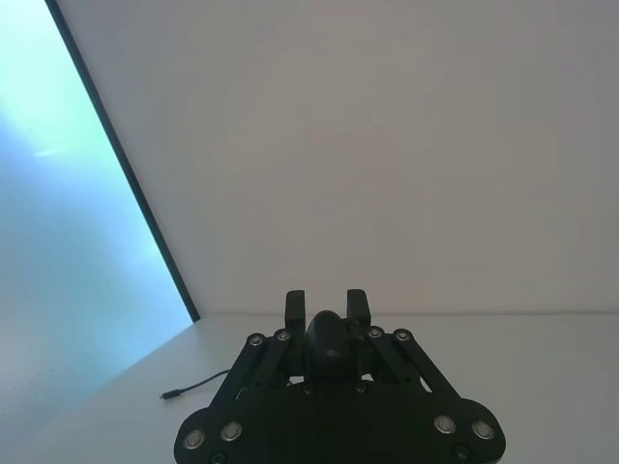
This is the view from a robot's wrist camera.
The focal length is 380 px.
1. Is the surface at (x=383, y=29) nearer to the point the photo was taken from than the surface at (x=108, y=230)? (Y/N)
Y
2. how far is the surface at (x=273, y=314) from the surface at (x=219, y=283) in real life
Estimated: 185 millimetres.
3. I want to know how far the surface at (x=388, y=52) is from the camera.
Close to 554 millimetres.
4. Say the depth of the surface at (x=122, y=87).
That's 885 millimetres.
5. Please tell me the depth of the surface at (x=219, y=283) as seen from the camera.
I'd say 1014 millimetres.
